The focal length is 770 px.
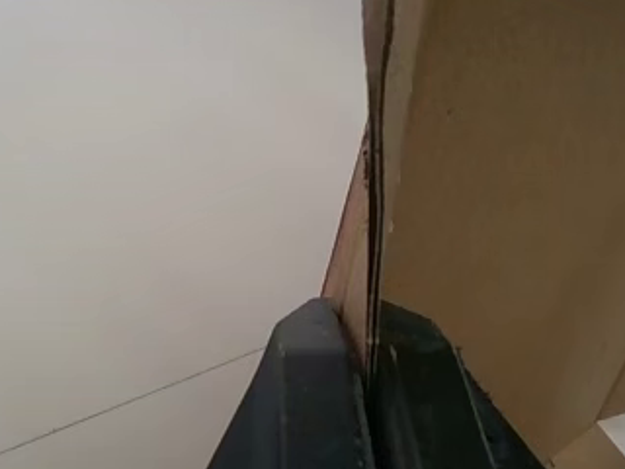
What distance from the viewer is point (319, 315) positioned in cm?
8.3

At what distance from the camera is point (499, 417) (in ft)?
0.230

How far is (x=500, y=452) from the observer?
0.218ft

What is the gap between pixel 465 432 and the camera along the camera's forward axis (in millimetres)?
68

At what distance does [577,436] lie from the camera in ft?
0.869

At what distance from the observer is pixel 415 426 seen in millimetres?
67

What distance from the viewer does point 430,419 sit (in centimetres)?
6.8

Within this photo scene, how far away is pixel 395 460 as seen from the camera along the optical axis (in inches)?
2.57
